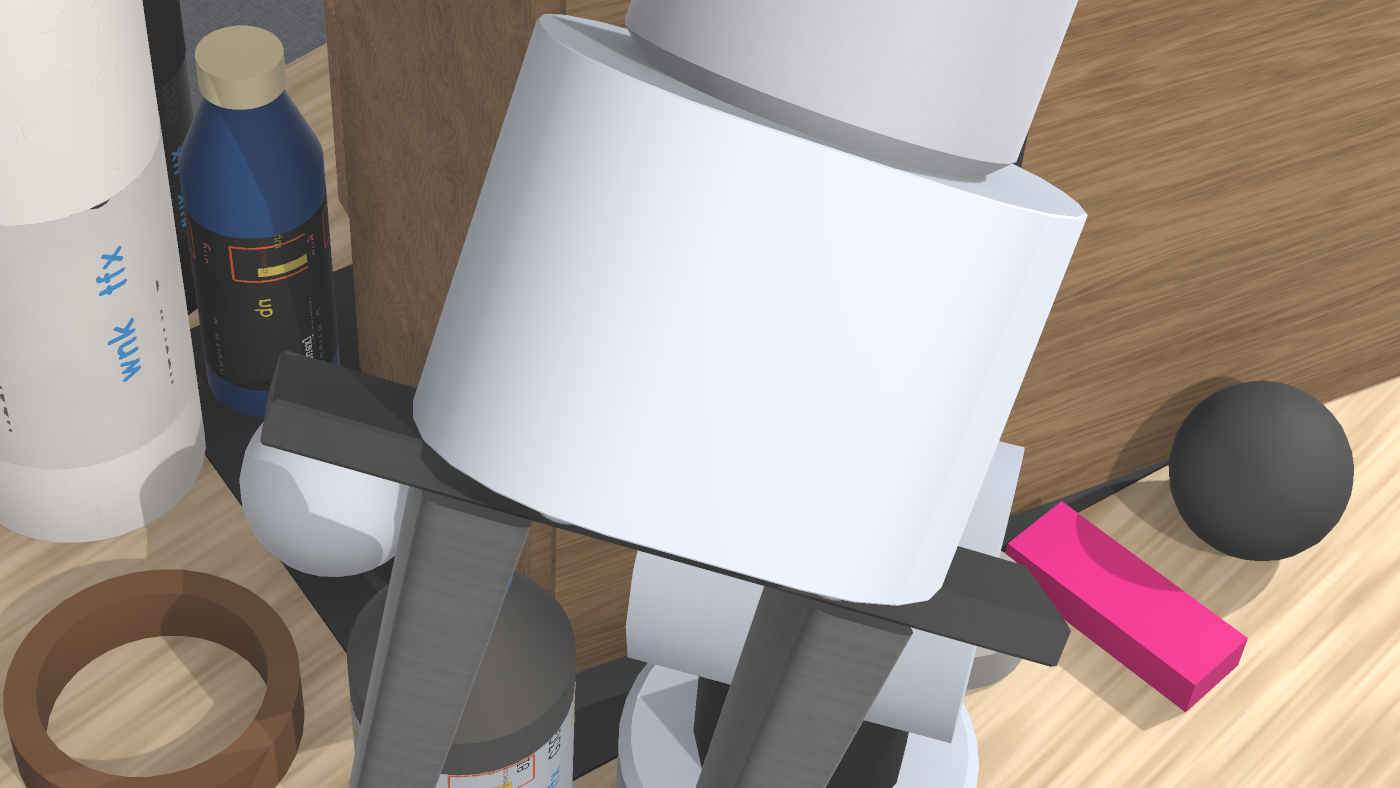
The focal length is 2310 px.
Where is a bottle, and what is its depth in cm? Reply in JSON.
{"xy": [255, 219], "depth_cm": 81.5}
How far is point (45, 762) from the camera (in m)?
0.749
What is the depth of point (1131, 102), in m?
0.736
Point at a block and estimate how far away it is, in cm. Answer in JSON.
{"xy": [1128, 607], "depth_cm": 82.9}
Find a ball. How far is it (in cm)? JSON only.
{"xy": [1261, 471], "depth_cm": 82.3}
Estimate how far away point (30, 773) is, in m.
0.752
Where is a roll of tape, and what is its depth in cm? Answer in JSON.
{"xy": [150, 616], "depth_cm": 80.7}
